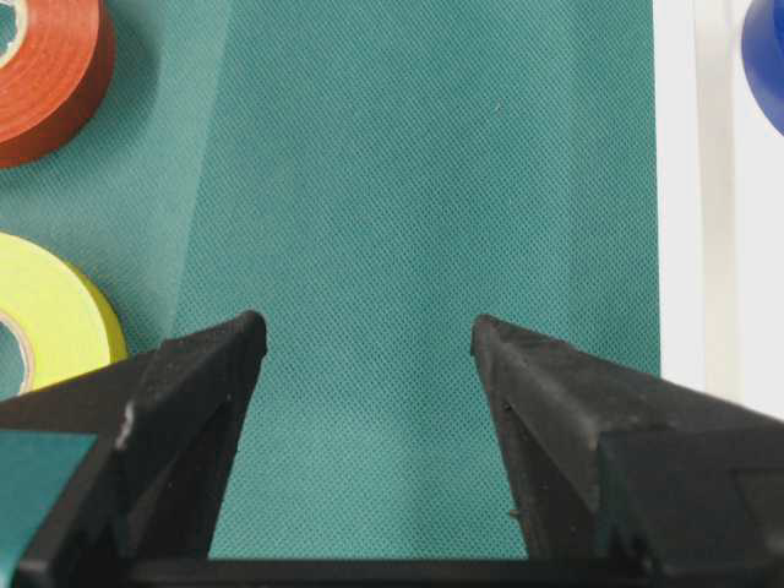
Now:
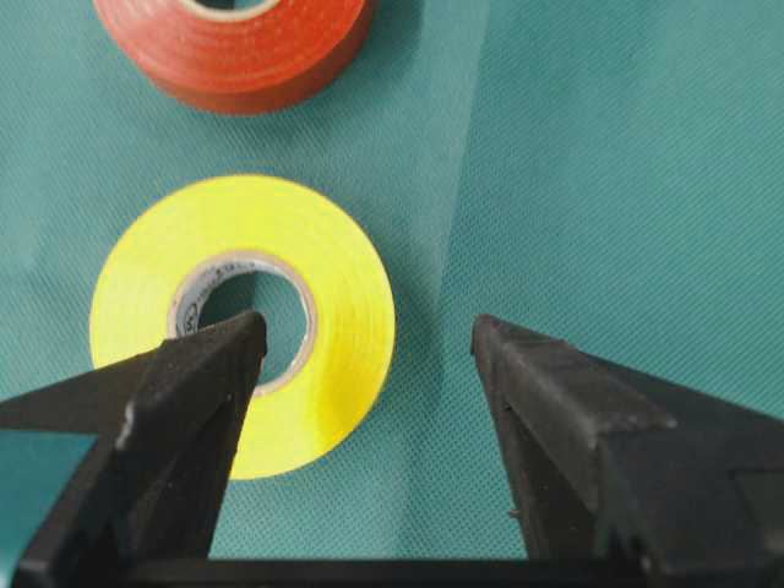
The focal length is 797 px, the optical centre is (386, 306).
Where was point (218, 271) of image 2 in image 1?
out of view
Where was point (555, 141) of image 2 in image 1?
[282, 193]
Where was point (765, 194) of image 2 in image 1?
[470, 240]
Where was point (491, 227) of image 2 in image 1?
[221, 273]
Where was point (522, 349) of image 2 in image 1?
on the gripper
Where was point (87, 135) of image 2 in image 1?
out of view
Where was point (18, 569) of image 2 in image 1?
on the gripper
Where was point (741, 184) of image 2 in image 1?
[450, 231]
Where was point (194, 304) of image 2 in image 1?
out of view
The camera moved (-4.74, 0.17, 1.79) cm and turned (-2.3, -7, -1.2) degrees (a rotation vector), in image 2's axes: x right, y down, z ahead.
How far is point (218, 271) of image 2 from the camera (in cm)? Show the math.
Match in image 1: out of view, so can't triangulate
Depth by eye ≈ 20.2 cm
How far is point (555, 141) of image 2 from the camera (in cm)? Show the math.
Match in image 1: (282, 193)
Lens distortion: small
Without the rotation = (282, 193) rotated by (2.3, 7, 1.2) degrees = (382, 160)
Shift in x = 382 - 555 = -173 px
Pixels from centre = 382 - 386 = -4 px
Depth = (focal length · move right - pixels from centre · move ahead) / shift = (797 · (-4.74) - (-4) · 1.79) / (-173) = (-3777.78 - (-7.16)) / (-173) = -3770.62 / (-173) = 21.8 cm
